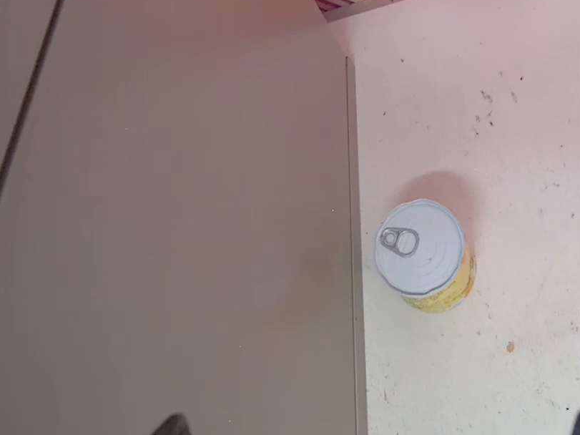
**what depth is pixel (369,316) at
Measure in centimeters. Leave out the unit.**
44.1

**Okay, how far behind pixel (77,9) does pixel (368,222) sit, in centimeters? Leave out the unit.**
27.4

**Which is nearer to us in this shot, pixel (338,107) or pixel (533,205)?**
pixel (533,205)

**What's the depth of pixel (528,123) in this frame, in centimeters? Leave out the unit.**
42.3

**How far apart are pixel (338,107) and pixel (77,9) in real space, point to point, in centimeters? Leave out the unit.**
31.0

